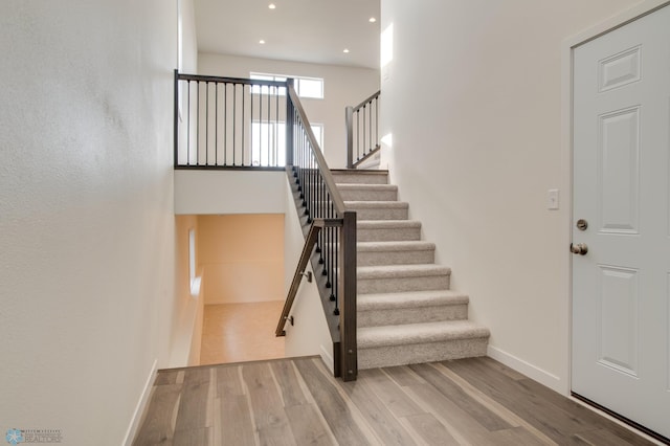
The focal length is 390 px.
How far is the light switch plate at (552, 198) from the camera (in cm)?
238.5
